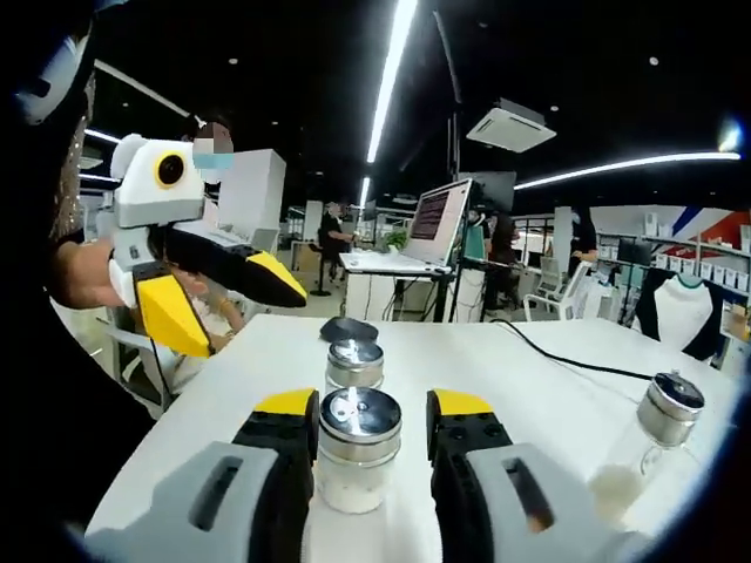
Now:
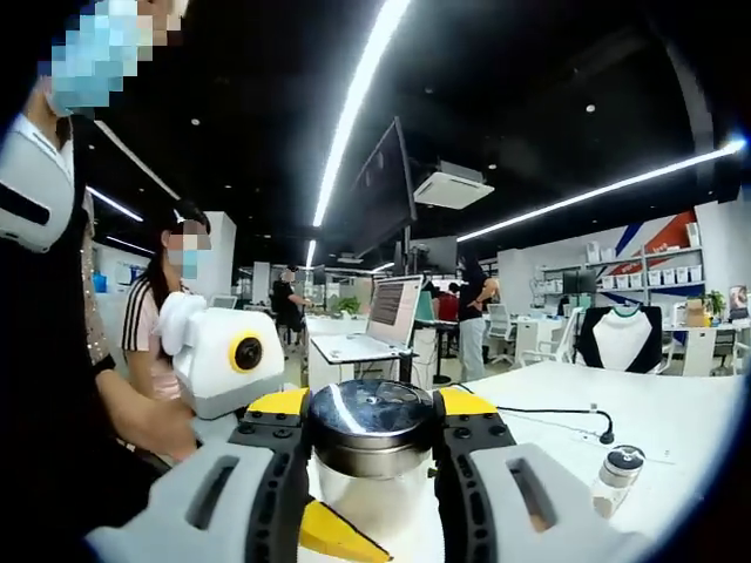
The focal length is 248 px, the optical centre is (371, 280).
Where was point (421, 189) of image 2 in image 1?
[480, 126]
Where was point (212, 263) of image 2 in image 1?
[260, 199]
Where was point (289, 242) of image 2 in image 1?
[342, 180]
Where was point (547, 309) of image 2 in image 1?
[599, 274]
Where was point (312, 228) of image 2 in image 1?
[365, 164]
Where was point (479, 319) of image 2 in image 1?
[530, 270]
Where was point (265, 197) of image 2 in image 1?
[314, 133]
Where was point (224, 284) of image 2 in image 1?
[271, 218]
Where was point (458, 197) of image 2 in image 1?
[518, 138]
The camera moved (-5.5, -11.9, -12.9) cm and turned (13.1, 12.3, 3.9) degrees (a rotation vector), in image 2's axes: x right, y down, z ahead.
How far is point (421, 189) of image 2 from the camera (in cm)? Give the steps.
Same point in image 1: (480, 126)
Lens distortion: too large to triangulate
Depth ~ 315.6 cm
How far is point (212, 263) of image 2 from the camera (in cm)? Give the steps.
Same point in image 1: (260, 199)
Lens distortion: too large to triangulate
Depth ~ 411.4 cm
